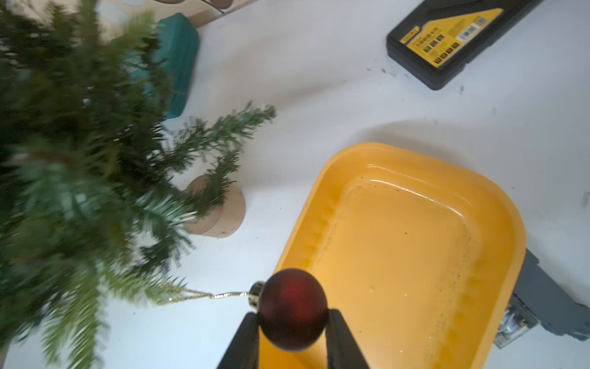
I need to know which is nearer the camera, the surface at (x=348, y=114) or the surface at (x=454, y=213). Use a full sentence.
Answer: Looking at the surface at (x=348, y=114) and the surface at (x=454, y=213), the camera sits closer to the surface at (x=454, y=213).
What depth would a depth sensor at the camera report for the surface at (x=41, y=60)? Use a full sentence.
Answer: Seen from the camera, the surface at (x=41, y=60) lies at a depth of 128 mm.
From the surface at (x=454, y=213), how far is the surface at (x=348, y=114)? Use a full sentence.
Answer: Going straight from the surface at (x=454, y=213) to the surface at (x=348, y=114) covers 162 mm.
